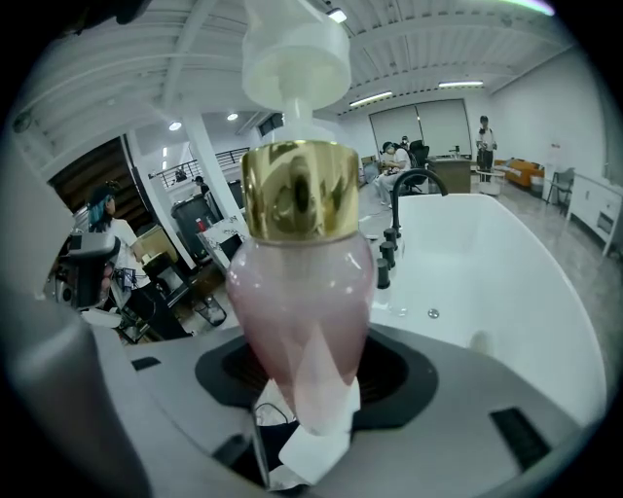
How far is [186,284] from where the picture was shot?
134.4cm

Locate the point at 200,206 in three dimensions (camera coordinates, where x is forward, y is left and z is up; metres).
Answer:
(1.889, 1.782, 0.657)

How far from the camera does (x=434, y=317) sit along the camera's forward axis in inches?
25.12

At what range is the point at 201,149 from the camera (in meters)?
1.535

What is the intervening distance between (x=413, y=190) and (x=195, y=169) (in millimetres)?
8638

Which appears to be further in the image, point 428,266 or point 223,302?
point 223,302

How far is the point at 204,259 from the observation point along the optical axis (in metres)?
1.960

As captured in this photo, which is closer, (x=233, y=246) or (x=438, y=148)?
(x=233, y=246)

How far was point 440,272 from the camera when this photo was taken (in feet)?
2.791

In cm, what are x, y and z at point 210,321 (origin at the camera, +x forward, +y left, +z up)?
(120.5, 104.8, -72.6)

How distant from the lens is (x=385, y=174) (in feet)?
7.514

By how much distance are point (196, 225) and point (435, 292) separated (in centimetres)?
288.2

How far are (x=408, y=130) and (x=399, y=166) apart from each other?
3.569 m

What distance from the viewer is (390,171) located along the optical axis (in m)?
2.227

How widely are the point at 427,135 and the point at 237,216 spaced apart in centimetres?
607.0

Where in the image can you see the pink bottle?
(299, 293)

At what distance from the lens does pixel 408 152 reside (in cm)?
202.9

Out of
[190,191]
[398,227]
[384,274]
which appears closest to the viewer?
[384,274]
